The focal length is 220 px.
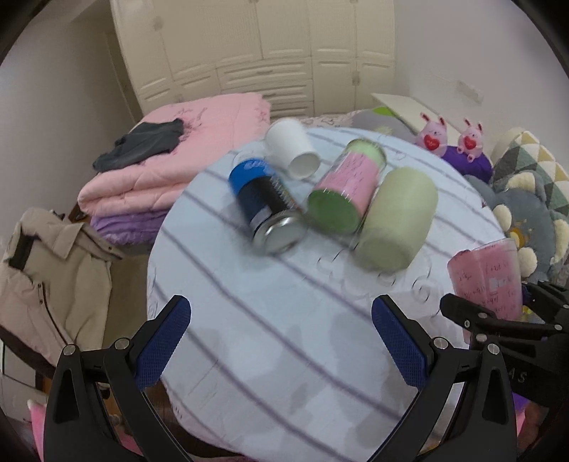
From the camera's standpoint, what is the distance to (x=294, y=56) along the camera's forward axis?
1.36 meters

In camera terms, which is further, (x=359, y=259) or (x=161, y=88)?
(x=161, y=88)

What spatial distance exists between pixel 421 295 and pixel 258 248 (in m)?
0.18

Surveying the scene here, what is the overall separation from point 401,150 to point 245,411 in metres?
0.47

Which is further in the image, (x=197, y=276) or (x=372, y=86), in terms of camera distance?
(x=372, y=86)

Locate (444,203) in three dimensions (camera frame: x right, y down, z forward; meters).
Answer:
(0.257, -0.048, 0.270)

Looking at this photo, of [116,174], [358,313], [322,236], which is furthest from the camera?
[116,174]

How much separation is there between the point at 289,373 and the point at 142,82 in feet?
7.42

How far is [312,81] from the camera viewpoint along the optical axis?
5.064 ft

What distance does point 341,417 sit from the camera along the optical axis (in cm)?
13.4

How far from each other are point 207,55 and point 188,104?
62.8cm

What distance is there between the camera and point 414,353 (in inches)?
2.46

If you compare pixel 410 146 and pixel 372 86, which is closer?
pixel 410 146

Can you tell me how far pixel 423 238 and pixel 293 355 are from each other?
17.6 cm

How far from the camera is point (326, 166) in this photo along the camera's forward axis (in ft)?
1.13

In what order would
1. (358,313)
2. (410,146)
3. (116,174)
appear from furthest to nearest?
(116,174)
(410,146)
(358,313)

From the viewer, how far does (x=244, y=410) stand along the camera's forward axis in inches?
5.74

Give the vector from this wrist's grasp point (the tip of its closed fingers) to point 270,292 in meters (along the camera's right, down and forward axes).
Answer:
(-0.010, 0.025, 0.090)

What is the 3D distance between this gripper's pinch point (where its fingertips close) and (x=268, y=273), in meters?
0.11

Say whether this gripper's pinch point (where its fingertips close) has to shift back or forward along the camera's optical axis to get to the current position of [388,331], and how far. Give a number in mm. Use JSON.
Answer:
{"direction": "back", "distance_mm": 44}

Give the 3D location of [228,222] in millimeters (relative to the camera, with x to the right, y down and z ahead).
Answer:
(-69, -15, 288)

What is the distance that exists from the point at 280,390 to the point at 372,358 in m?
0.09

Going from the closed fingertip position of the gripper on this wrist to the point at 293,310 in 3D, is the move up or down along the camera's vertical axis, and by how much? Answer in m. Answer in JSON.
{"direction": "down", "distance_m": 0.040}

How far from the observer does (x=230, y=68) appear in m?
1.40

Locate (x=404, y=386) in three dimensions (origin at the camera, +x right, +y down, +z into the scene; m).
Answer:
(0.115, 0.140, 0.140)

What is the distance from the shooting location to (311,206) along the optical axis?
0.25 meters

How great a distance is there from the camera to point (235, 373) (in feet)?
0.55
